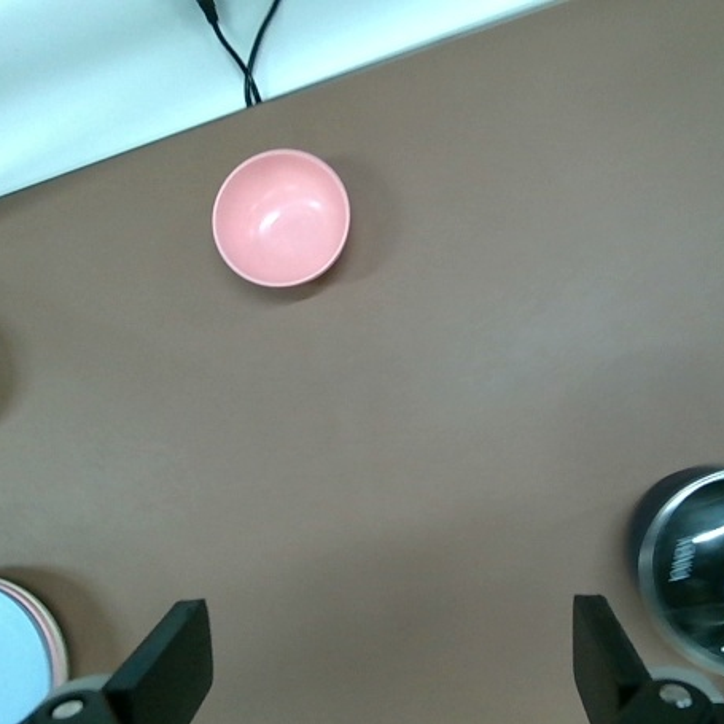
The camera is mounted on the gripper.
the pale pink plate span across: 5 inches.
